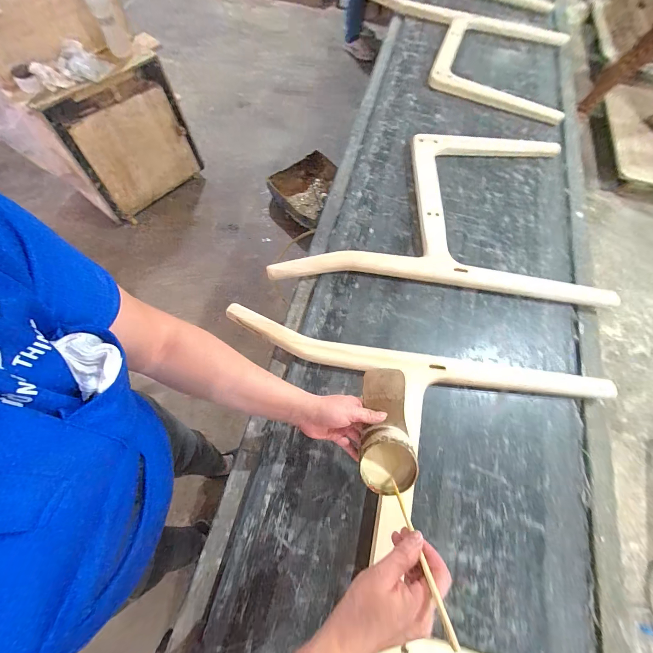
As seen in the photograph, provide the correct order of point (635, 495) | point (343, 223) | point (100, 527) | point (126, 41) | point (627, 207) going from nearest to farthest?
point (100, 527) < point (343, 223) < point (126, 41) < point (635, 495) < point (627, 207)

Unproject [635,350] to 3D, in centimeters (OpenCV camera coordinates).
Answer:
(149.2, 11.5, 148.0)

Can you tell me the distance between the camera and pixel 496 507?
539 millimetres

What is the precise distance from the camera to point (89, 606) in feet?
0.934

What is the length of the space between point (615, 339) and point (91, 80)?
2.428 meters

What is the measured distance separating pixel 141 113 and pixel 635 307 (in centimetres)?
242.9

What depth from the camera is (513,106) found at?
1.025 m

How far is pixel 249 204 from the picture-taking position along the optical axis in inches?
64.57

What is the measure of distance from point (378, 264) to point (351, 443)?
0.403 m

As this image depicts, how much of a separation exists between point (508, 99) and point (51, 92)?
149.8 cm

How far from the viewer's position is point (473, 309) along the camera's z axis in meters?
0.692

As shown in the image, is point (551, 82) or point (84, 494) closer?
point (84, 494)

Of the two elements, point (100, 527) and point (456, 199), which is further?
point (456, 199)

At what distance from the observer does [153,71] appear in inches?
43.43

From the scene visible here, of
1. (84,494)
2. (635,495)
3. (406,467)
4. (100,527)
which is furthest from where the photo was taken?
(635,495)

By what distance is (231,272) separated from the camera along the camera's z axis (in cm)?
149.6

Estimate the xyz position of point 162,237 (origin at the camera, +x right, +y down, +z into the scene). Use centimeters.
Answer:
(-80.0, -43.6, 149.8)

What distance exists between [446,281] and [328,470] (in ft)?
1.563

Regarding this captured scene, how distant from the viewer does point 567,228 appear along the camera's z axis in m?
0.797

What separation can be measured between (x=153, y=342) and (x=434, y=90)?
117.1 cm

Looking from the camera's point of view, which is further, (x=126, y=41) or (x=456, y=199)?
(x=126, y=41)

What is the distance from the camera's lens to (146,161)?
4.477ft

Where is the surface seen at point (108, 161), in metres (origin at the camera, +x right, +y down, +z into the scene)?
(-0.867, -0.659, 1.222)
